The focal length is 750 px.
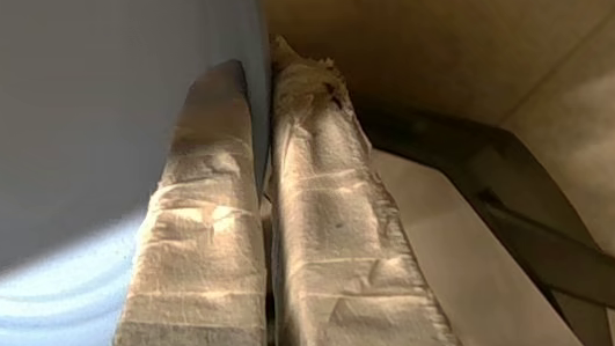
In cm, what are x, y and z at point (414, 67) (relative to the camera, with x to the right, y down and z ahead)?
(9.1, -9.4, 68.1)

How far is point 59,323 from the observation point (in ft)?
0.59

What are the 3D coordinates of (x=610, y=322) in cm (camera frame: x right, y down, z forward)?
(18.9, 9.4, 51.6)

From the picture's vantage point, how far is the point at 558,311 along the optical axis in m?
0.50

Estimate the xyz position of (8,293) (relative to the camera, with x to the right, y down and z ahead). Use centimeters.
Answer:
(-7.6, 3.1, 18.4)

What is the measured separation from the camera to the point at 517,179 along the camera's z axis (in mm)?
535

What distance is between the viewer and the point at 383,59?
68.4 cm

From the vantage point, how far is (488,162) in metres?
0.51

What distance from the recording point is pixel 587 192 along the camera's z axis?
0.69 meters

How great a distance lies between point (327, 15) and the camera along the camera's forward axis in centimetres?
67.9

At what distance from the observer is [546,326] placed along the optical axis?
48.8 centimetres

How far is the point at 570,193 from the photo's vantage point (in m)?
0.69
